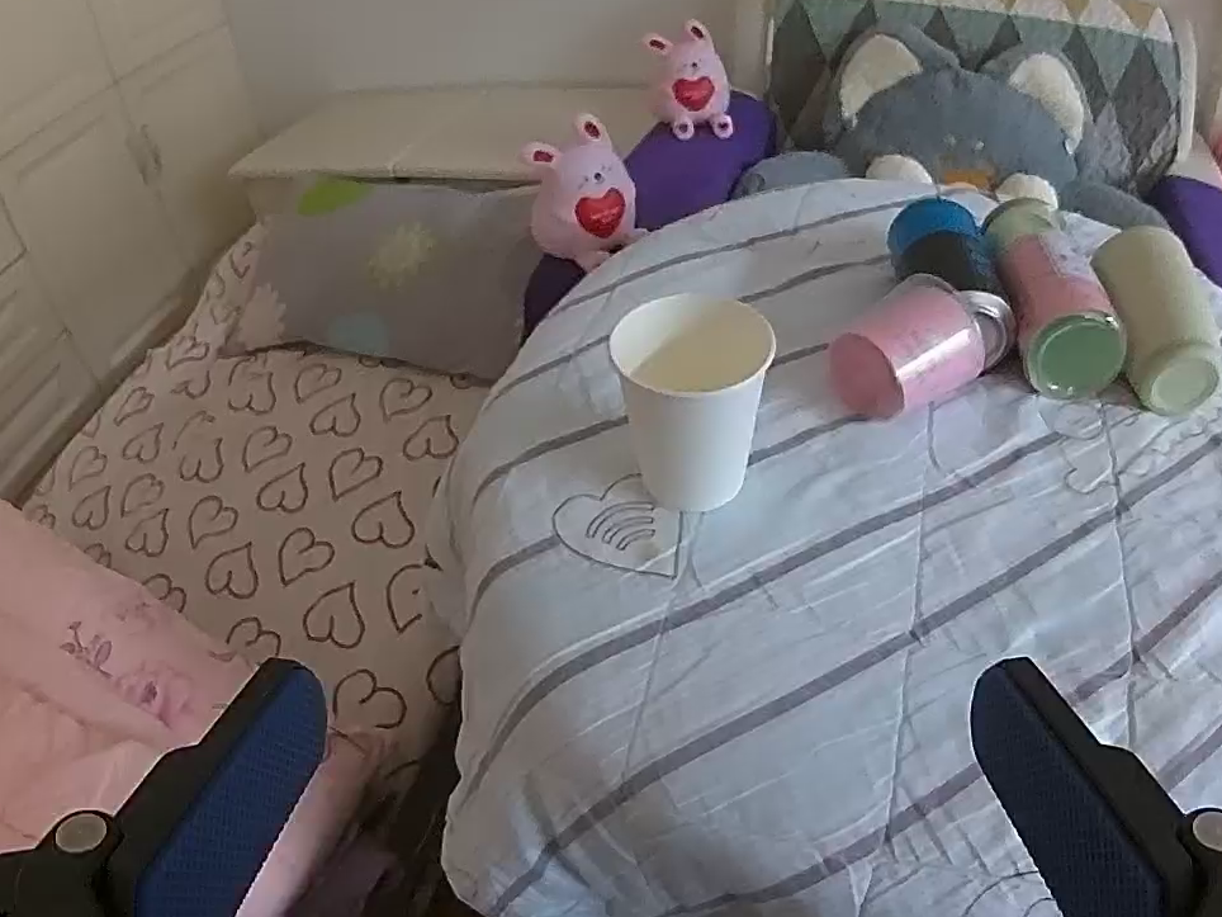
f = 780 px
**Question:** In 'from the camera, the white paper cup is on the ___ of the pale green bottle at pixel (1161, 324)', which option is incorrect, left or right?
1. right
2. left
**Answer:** 1

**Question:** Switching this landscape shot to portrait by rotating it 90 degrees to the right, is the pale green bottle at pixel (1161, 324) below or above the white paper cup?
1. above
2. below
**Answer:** 2

